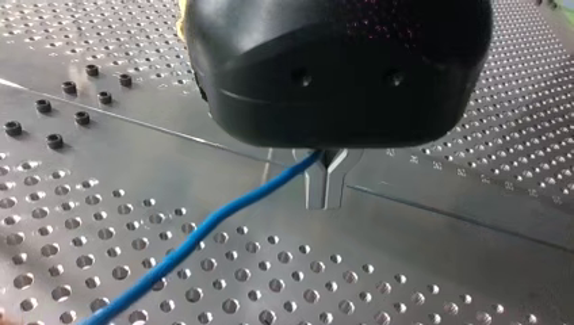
The nearer to the camera, of the spot at column 467, row 220 and the spot at column 406, row 152, is the spot at column 467, row 220.
The camera sees the spot at column 184, row 46 at a depth of 16 inches.
The distance of the spot at column 184, row 46 from the spot at column 406, row 152 is about 9 inches.
The camera sees the spot at column 57, row 71 at a depth of 13 inches.
